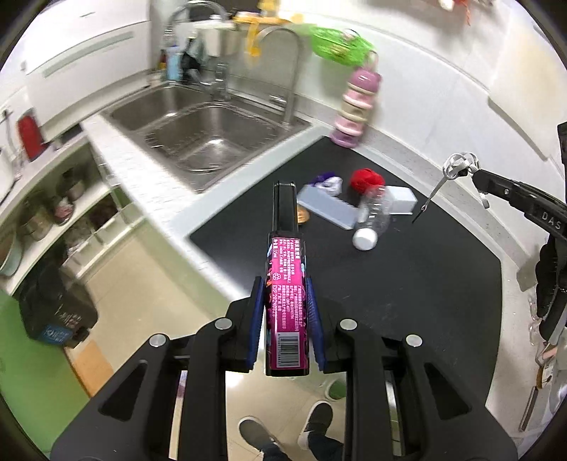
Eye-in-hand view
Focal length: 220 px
From the camera, how far is the point at (163, 312)?
Approx. 96.4 cm
Who's farther from the camera here, the point at (230, 318) or the point at (299, 47)?
The point at (299, 47)
Can you tell how far the point at (326, 349) is from the camera?
Approx. 7.0 cm
Which one's further back, the point at (288, 340) or the point at (128, 95)?
The point at (128, 95)
At what distance from the camera does the point at (156, 251) appear?
Approx. 115.4 cm
Using depth, how far is the point at (163, 312) from the point at (128, 95)?
Approx. 108.0 cm
